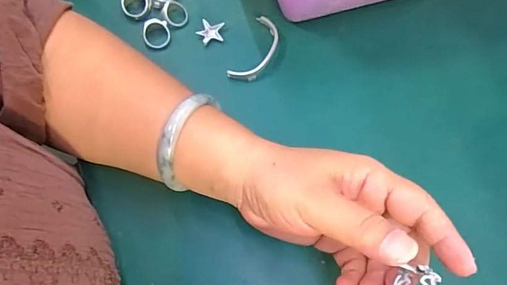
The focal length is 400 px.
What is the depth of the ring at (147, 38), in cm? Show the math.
Endpoints: (156, 18), (156, 49)
True size ≈ 2.7 cm
Size in the image = 49 - 18 = 31 px
Depth = focal length · true size / size in the image = 400 · 2.7 / 31 = 34.8 cm
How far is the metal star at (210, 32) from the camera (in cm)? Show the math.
Endpoints: (195, 33), (225, 23)
True size ≈ 2.7 cm
Size in the image = √((225 - 195)² + (33 - 23)²) = 32 px
Depth = focal length · true size / size in the image = 400 · 2.7 / 32 = 33.8 cm
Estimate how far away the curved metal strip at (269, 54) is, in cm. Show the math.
Endpoints: (269, 18), (235, 79)
True size ≈ 5.9 cm
Size in the image = √((269 - 235)² + (79 - 18)²) = 70 px
Depth = focal length · true size / size in the image = 400 · 5.9 / 70 = 33.7 cm
